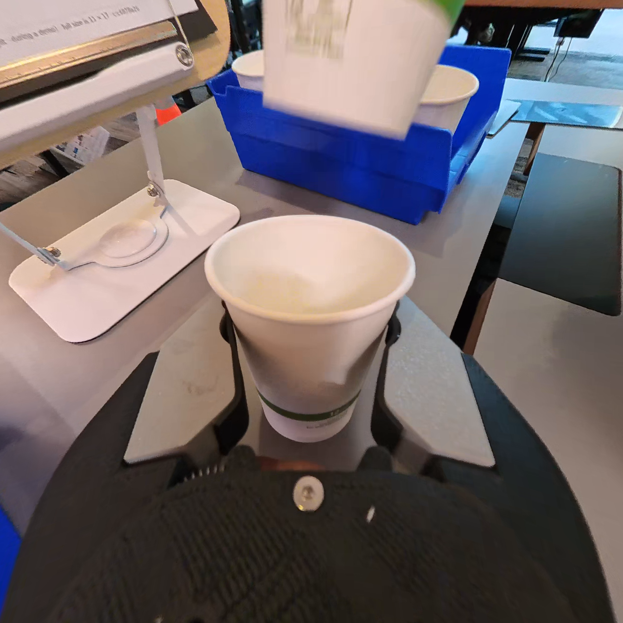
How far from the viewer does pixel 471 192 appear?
1.063ft

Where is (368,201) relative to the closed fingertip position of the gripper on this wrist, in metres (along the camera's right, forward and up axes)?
(0.067, 0.152, 0.114)

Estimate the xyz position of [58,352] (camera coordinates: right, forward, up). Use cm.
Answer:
(-22.8, 23.5, -3.7)

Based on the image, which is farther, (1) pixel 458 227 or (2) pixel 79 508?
(1) pixel 458 227

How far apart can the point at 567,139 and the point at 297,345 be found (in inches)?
21.15

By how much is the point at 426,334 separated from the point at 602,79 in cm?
385.2

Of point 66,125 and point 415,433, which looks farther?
point 66,125

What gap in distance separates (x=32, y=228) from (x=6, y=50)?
0.272m

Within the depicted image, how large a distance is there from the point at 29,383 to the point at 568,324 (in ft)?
1.503

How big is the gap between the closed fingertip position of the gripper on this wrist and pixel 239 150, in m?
0.306

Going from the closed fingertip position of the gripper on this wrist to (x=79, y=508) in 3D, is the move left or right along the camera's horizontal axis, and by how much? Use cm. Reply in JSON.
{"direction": "left", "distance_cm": 4.5}

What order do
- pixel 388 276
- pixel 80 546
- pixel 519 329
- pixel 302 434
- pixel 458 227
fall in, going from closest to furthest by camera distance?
pixel 80 546 < pixel 388 276 < pixel 302 434 < pixel 519 329 < pixel 458 227

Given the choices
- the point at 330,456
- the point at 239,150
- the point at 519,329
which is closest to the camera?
the point at 330,456

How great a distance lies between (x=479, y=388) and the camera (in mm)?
76

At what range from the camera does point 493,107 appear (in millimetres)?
330

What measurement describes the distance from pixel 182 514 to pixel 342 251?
12.2cm

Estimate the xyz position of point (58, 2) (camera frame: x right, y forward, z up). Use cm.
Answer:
(-15.1, 15.6, 18.4)

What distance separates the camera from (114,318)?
249 mm

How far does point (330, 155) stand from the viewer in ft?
0.935

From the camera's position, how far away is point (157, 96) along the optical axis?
0.203 m

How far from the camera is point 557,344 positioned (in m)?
0.212

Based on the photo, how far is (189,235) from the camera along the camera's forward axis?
308mm

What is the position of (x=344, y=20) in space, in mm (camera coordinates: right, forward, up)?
(9, 71, 79)

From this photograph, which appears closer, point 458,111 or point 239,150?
point 458,111

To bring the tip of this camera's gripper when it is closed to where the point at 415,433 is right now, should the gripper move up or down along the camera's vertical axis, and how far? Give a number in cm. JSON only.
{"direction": "down", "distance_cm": 4.5}

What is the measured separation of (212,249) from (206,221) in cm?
24.7

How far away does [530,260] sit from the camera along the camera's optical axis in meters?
0.260
